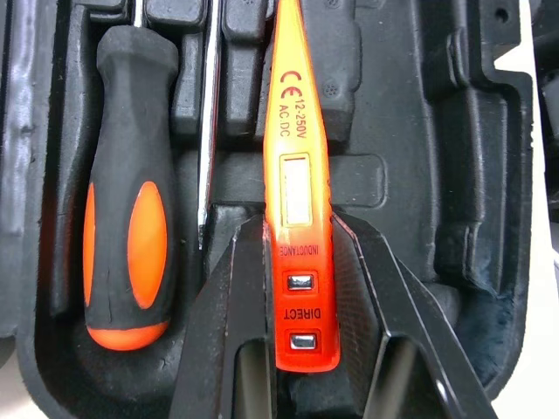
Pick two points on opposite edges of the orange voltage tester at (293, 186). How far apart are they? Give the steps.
Physical size ~ 1.7 cm
Edge pixels: (265, 188), (328, 184)
Size in the image = sqrt((328 - 265)**2 + (188 - 184)**2) = 63 px
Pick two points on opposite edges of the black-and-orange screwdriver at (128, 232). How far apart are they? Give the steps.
Physical size ~ 8.9 cm
Edge pixels: (127, 349), (132, 26)
Size in the image = sqrt((132 - 127)**2 + (349 - 26)**2) = 323 px
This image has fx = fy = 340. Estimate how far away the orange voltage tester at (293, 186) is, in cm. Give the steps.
Distance from the camera = focal length * physical size / size in the image = 340 * 1.7 / 63 = 9.2 cm
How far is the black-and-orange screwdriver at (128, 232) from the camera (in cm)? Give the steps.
Distance from the camera = focal length * physical size / size in the image = 340 * 8.9 / 323 = 9.4 cm
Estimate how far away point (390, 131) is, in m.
0.124
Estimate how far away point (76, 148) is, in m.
0.094
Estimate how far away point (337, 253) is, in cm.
8.8
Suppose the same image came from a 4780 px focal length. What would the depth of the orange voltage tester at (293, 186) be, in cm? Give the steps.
Distance from the camera = focal length * physical size / size in the image = 4780 * 1.7 / 63 = 129.0 cm
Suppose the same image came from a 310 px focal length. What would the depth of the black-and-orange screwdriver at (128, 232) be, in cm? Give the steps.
Distance from the camera = focal length * physical size / size in the image = 310 * 8.9 / 323 = 8.5 cm
